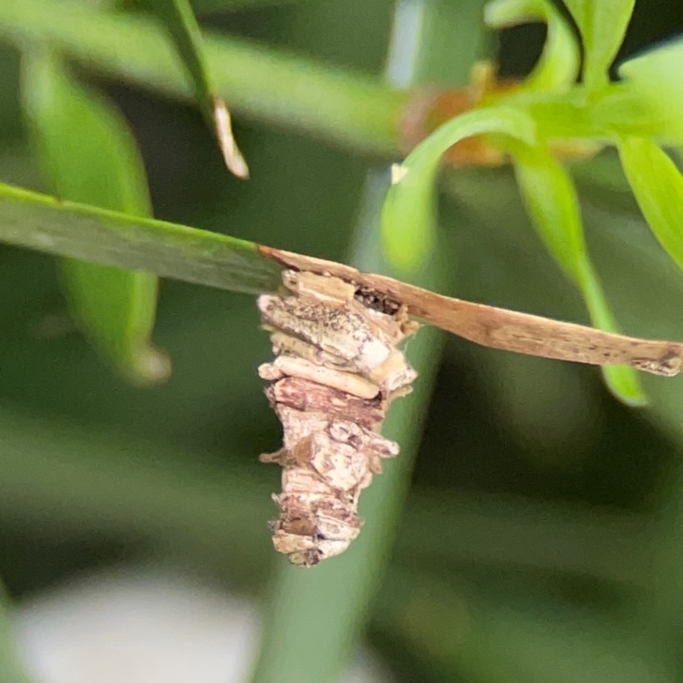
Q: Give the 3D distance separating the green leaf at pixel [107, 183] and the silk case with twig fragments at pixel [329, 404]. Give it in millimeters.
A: 24mm
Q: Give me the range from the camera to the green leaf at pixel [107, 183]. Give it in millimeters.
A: 74mm
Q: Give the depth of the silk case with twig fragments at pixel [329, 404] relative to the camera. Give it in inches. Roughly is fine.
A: 2in
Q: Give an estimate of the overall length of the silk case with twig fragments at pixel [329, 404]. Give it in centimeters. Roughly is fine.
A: 1cm
